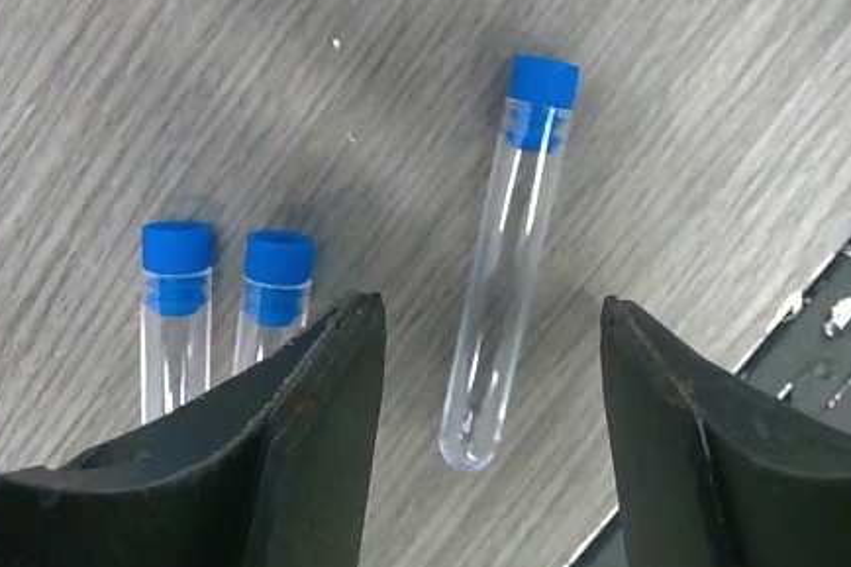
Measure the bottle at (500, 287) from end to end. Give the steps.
True size ≈ 8.8 cm
Endpoints: (462, 470), (549, 59)
Size in the image = sqrt((549 - 462)^2 + (470 - 59)^2) = 420 px
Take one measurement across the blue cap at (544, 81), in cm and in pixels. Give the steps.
True size ≈ 1.2 cm
Endpoints: (513, 75), (577, 88)
Size in the image = sqrt((577 - 513)^2 + (88 - 75)^2) = 65 px
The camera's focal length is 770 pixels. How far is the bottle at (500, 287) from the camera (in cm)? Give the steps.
Distance = focal length * true size / size in the image = 770 * 8.8 / 420 = 16.1 cm
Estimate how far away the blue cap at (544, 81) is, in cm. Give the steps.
Distance = focal length * true size / size in the image = 770 * 1.2 / 65 = 14.2 cm
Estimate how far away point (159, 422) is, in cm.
8.7
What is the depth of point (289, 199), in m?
0.15
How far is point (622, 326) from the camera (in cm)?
12.7
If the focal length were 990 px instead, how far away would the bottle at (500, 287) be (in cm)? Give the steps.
Distance = focal length * true size / size in the image = 990 * 8.8 / 420 = 20.7 cm
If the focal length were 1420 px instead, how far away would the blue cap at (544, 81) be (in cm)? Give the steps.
Distance = focal length * true size / size in the image = 1420 * 1.2 / 65 = 26.2 cm
